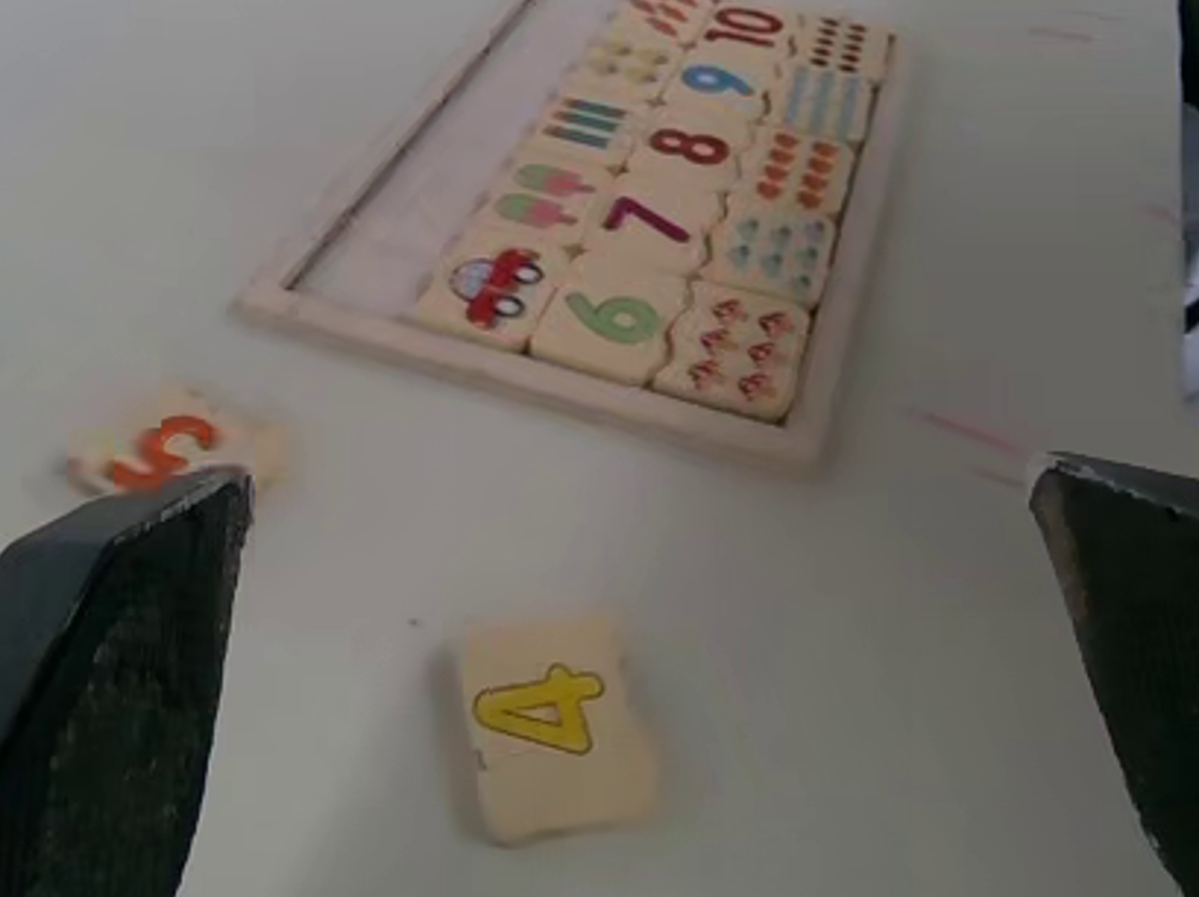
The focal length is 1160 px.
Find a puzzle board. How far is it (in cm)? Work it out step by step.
Pixel: (637, 183)
Endpoints: (403, 126), (869, 257)
Apparent size = sqrt((869 - 403)^2 + (257 - 126)^2) = 484 px
Physical size ≈ 12.6 cm
Distance = focal length * physical size / apparent size = 1160 * 12.6 / 484 = 30.2 cm
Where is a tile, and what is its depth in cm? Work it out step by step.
Pixel: (611, 315)
Endpoints: (557, 299), (667, 338)
Apparent size = sqrt((667 - 557)^2 + (338 - 299)^2) = 117 px
Physical size ≈ 2.6 cm
Distance = focal length * physical size / apparent size = 1160 * 2.6 / 117 = 25.8 cm
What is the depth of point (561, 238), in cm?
27.4
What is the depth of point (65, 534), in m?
0.074
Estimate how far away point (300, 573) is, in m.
0.206
